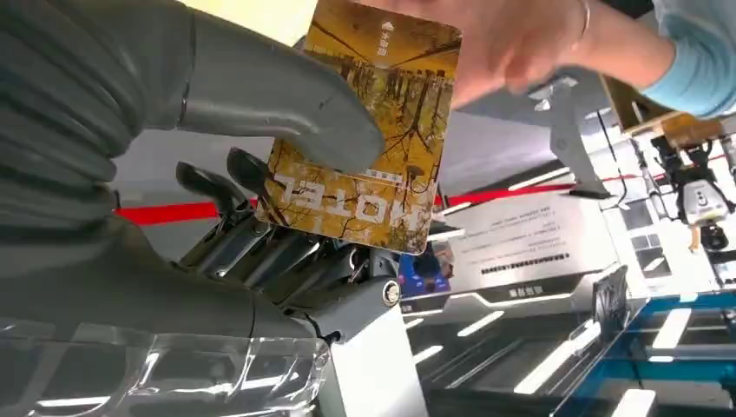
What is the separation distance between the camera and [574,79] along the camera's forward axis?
293.0cm

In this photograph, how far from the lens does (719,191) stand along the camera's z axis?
9.771 ft

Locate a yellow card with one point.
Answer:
(382,122)

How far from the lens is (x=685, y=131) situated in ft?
6.085

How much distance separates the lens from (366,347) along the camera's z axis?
3374 mm

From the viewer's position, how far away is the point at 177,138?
7.661 ft
